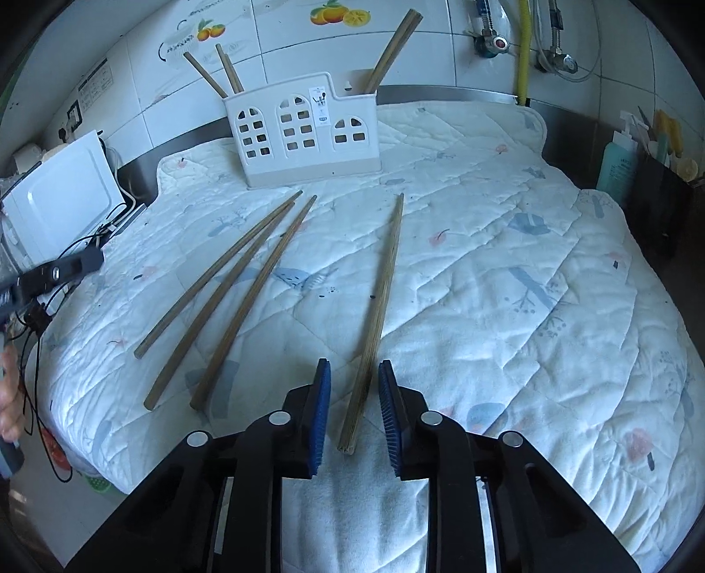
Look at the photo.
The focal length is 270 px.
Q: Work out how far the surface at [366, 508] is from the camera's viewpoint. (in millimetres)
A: That's 85 millimetres.
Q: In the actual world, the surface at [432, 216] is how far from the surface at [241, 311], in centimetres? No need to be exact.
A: I'd say 18 centimetres.
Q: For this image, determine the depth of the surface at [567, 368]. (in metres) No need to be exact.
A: About 0.11 metres from the camera.
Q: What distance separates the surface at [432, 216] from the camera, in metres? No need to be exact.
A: About 0.23 metres.
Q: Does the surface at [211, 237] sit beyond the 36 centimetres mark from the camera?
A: No
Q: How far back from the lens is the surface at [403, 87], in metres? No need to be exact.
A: Maybe 0.34 metres.
